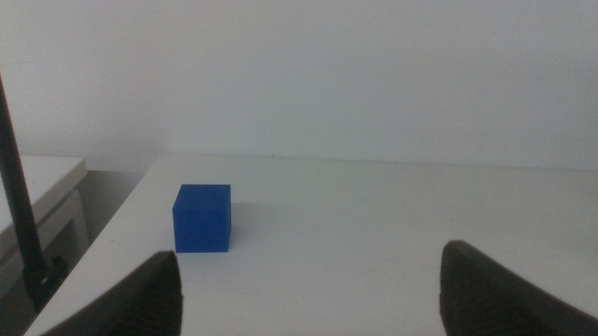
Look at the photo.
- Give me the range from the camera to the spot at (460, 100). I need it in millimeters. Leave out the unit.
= 610
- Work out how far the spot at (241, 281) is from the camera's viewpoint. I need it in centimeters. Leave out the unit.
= 40.4
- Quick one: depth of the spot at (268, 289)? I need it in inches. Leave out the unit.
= 15.5
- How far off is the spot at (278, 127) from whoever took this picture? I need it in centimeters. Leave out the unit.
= 64.1
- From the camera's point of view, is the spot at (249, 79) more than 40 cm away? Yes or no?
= yes
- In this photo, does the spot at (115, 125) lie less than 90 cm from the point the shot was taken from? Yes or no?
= yes
